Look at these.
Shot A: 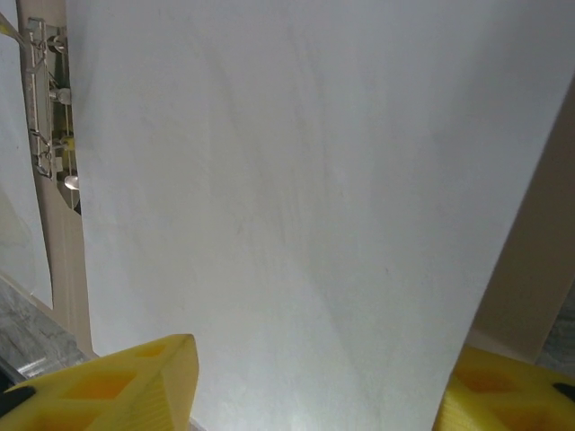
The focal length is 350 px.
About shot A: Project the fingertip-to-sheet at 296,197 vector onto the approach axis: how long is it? 5.0 centimeters
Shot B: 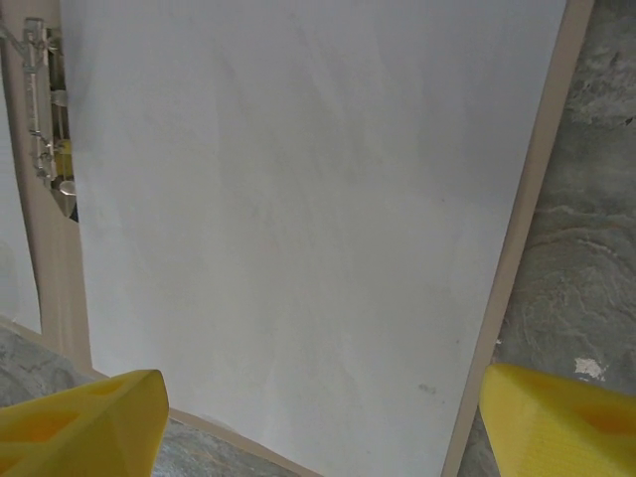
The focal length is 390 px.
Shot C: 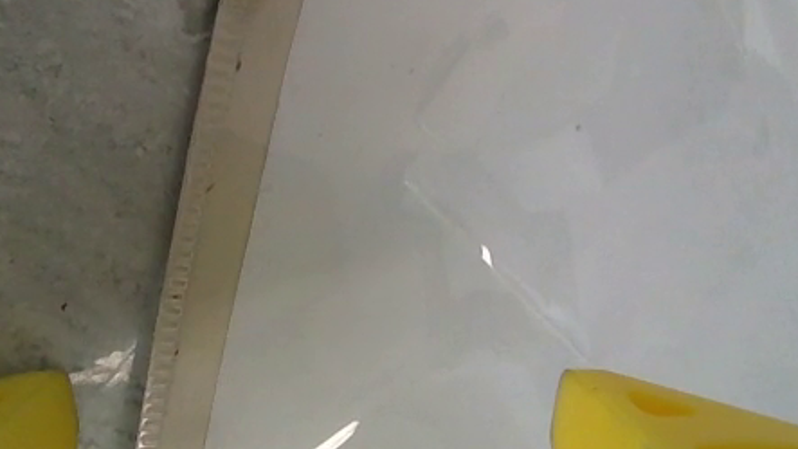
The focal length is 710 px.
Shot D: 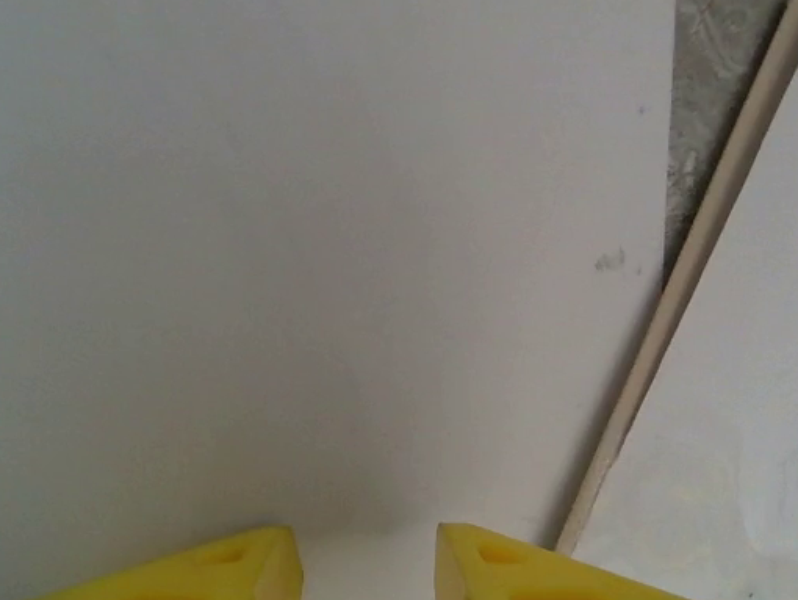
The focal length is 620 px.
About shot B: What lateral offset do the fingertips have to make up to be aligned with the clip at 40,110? 15.6 centimeters left
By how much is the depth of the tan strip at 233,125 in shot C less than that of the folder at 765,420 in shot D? 3.7 centimeters
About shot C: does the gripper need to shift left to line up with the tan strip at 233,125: Yes
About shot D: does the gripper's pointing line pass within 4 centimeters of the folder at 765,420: No
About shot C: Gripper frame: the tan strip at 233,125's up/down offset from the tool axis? 3.3 centimeters up
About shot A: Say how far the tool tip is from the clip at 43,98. 20.1 centimeters
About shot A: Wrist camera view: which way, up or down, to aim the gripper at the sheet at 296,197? Up
